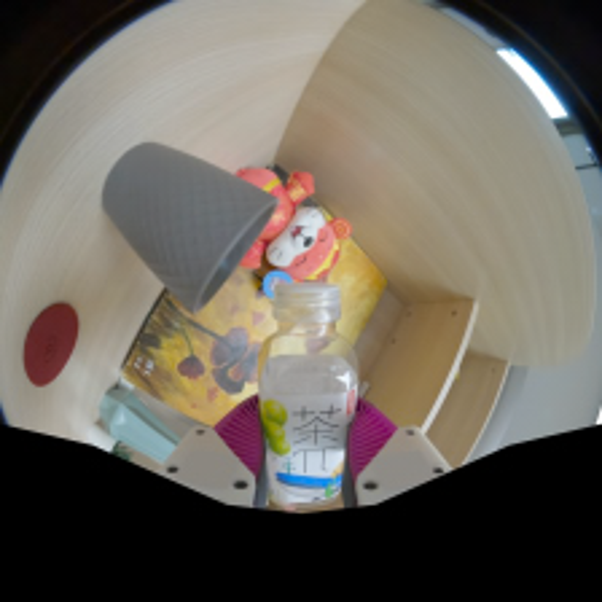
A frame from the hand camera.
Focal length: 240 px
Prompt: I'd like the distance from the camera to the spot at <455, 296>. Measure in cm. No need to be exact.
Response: 45cm

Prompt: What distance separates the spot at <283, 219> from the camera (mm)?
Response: 338mm

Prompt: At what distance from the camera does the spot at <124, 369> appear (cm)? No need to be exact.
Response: 31cm

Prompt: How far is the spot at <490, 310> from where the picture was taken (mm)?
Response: 389mm

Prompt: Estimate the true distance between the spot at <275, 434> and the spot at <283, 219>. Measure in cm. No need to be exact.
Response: 30cm

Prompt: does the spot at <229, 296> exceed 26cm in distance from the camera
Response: yep

